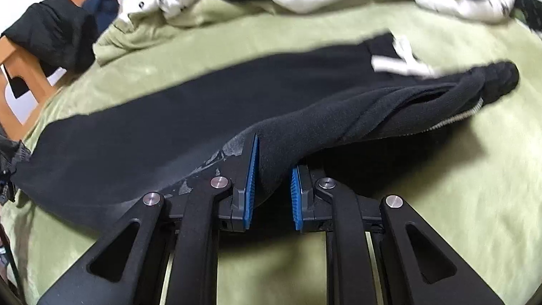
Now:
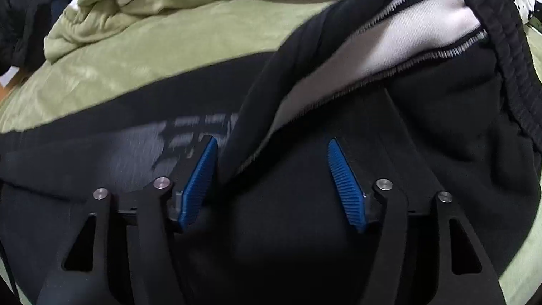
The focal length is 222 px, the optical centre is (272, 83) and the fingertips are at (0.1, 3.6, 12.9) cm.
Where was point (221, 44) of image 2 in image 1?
[252, 48]
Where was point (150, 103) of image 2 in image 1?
[212, 88]
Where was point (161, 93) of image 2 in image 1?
[217, 80]
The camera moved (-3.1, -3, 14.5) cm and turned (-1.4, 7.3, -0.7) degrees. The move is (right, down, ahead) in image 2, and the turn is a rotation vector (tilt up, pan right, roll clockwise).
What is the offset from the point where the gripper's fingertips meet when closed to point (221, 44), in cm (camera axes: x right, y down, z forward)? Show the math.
In image 1: (252, 48)
Lens distortion: small
Corrected for the turn = (252, 48) rotated by (1.4, -7.3, 0.7) degrees = (223, 41)
Parallax in y = 41 − 44 = -3 px, too small to triangulate
Estimated depth ≈ 28.6 cm
Right of the camera ≈ -6.8 cm
Down from the camera ≈ -5.2 cm
From the fingertips = (right, down, depth) − fingertips = (-6.8, -5.2, 28.6) − (0.1, 3.6, 12.9) = (-6.9, -8.8, 15.7) cm
Between the fingers? no
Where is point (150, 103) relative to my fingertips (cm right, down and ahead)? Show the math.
In image 1: (212, 88)
Lens distortion: too large to triangulate
Estimated depth ≈ 18.8 cm
Right of the camera ≈ -11.7 cm
Down from the camera ≈ 1.9 cm
From the fingertips = (right, down, depth) − fingertips = (-11.7, 1.9, 18.8) − (0.1, 3.6, 12.9) = (-11.8, -1.7, 5.9) cm
Between the fingers? no
